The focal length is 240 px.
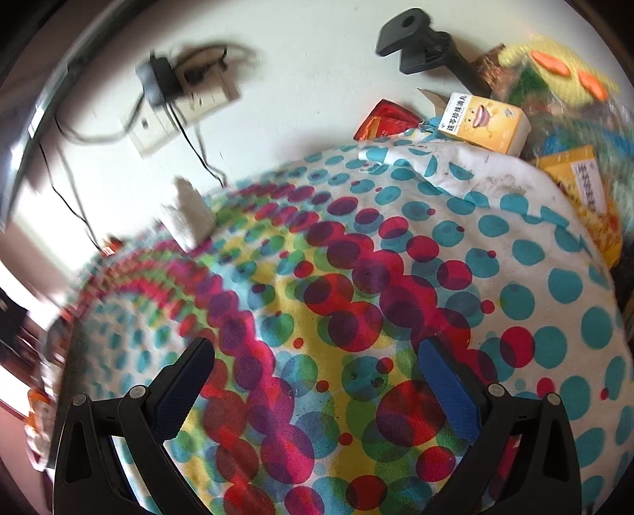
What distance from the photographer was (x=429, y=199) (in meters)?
0.183

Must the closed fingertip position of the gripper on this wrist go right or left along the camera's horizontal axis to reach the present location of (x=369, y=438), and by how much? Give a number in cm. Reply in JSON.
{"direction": "right", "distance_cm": 2.4}

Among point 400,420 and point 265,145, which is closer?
point 400,420

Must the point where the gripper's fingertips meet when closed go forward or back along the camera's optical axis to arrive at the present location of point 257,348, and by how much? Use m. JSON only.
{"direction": "forward", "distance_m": 0.019}

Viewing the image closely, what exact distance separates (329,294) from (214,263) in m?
0.130

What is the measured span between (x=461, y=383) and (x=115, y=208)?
1.802ft

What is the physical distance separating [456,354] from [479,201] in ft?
0.411

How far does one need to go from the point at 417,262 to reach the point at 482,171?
103 millimetres

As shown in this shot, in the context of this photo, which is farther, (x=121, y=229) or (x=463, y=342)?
(x=121, y=229)

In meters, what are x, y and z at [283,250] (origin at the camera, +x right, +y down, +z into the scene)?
(-0.027, -0.016, 0.202)

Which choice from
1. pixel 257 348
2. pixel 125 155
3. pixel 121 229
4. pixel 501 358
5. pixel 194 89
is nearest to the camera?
pixel 501 358

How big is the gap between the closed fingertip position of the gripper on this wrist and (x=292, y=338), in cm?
2.1

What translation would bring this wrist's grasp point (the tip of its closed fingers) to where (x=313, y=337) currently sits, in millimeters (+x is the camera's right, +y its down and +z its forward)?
(-3, 4, 11)

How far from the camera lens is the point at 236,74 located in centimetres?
22.3

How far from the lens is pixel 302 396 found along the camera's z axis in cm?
11.7

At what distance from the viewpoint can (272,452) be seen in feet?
0.335

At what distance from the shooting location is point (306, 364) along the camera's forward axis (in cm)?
12.9

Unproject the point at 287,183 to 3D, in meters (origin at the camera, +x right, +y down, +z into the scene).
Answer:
(-0.034, -0.103, 0.281)

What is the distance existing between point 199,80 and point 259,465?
1.247 feet

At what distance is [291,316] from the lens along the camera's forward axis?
15.5 cm

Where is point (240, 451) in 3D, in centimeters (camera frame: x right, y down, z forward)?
(-4.3, 10.4, 10.6)

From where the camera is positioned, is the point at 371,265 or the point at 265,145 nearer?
the point at 371,265

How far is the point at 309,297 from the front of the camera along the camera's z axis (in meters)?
0.161

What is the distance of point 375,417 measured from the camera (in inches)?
3.92

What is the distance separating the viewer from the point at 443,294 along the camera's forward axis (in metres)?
0.129

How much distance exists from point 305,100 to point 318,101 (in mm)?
17

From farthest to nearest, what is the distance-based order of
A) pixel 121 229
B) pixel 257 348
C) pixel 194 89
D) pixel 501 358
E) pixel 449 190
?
1. pixel 121 229
2. pixel 194 89
3. pixel 449 190
4. pixel 257 348
5. pixel 501 358
